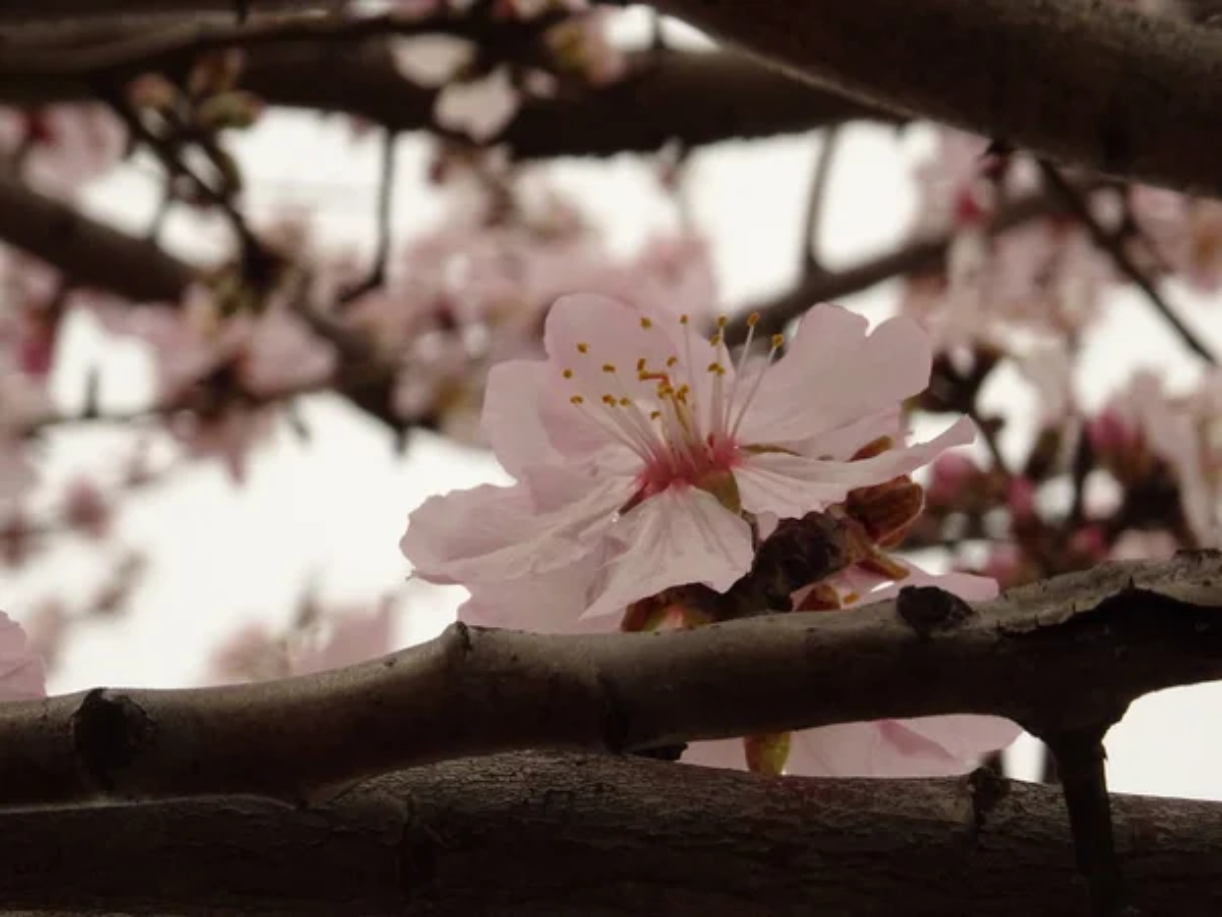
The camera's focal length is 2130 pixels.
**As seen in the photo, which lies farther from the camera: the pink blossom at (662,455) or the thin twig at (1121,257)?**
thin twig

**I'd like to know the distance between the pink blossom at (662,455) and the flower petal at (829,477). (Unit: cm) Leave out the unit.**
1.9

**The flower petal at (829,477) — depth (cm)? Leave out the unit.**
14.8

**The point at (559,651) and the point at (585,424): which of them is farther from the lens?**
point at (585,424)

